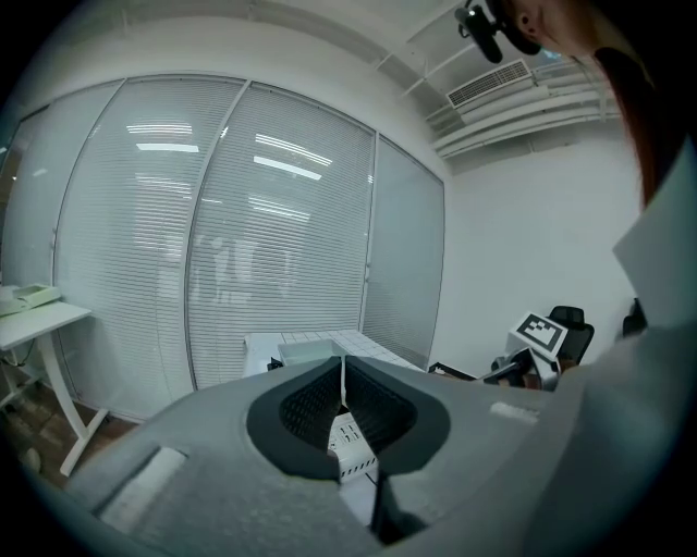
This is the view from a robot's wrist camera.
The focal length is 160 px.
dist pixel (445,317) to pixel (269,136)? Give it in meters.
About 2.108 m, straight-line.
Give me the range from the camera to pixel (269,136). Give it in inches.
Looks like 29.6 in.
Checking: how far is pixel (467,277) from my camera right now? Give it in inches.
Depth: 57.0 in.
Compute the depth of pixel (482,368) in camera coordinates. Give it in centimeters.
Estimated at 115.9 cm.
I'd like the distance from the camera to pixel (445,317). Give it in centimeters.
153.7 cm from the camera.
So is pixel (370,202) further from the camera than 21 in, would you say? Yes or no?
Yes.
